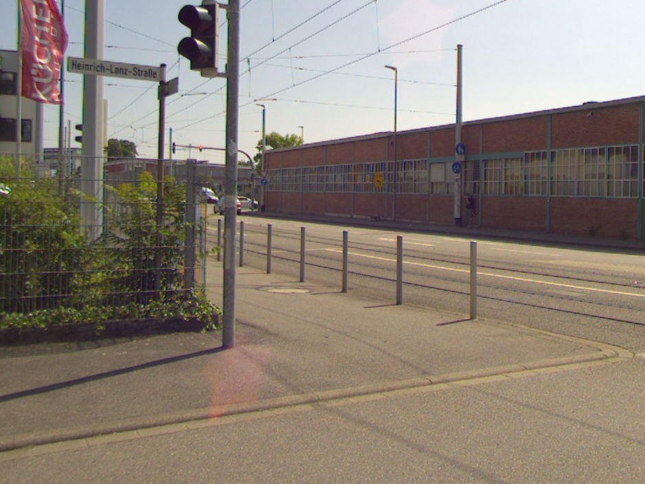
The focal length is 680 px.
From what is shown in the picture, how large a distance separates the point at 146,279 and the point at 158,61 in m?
2.23

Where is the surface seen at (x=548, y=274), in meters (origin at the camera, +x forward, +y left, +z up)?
(12.46, -4.22, -0.58)

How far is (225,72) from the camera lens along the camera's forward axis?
233 inches

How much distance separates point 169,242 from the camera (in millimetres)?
7601

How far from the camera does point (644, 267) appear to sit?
13859mm

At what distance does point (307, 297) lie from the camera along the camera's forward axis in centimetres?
926

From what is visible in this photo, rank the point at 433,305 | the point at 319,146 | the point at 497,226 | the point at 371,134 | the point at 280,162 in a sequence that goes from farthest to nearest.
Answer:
the point at 280,162, the point at 319,146, the point at 371,134, the point at 497,226, the point at 433,305

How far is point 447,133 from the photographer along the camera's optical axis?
3660 centimetres

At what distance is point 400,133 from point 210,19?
36.2 metres

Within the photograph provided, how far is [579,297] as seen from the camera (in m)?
9.78

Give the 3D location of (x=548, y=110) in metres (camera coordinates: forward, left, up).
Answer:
(29.08, -10.02, 5.55)

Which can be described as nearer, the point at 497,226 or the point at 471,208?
the point at 497,226

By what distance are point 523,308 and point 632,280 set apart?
3.91 metres

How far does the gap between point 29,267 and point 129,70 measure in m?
2.12

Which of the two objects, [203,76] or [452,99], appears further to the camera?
[452,99]

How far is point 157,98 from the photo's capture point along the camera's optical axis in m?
7.11

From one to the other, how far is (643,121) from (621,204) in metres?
3.18

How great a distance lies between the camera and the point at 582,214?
27662mm

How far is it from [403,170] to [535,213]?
12169 mm

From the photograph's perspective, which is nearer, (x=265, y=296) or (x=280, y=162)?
(x=265, y=296)

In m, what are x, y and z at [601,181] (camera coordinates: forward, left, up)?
(26.56, -11.24, 2.34)

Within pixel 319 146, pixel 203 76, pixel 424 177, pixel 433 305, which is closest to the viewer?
pixel 203 76

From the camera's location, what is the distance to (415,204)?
3971cm
